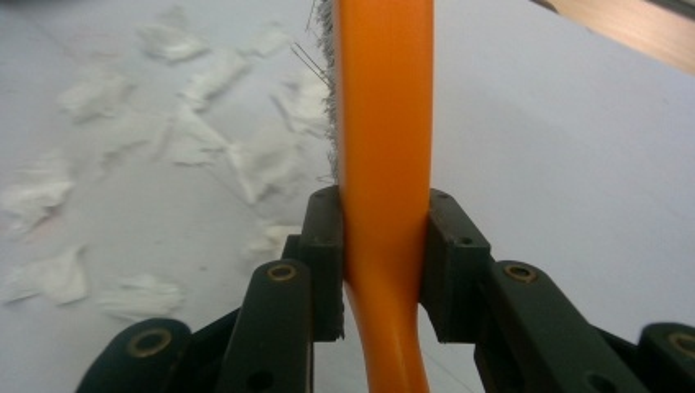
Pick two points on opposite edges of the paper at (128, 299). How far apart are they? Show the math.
Physical size ≈ 4.7 cm
Edges: (99, 305), (179, 289)
Apparent size = √((179 - 99)² + (305 - 289)²) = 82 px
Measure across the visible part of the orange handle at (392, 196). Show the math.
Physical size ≈ 2.1 cm
Edges: (341, 196), (426, 196)
Apparent size = 426 - 341 = 85 px
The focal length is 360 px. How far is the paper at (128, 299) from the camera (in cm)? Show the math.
Distance from the camera = focal length · physical size / apparent size = 360 · 4.7 / 82 = 20.6 cm
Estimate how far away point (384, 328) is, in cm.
9.2
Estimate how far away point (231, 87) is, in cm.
27.2
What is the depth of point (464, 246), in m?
0.075
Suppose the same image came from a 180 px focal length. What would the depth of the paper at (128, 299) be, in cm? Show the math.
Distance from the camera = focal length · physical size / apparent size = 180 · 4.7 / 82 = 10.3 cm
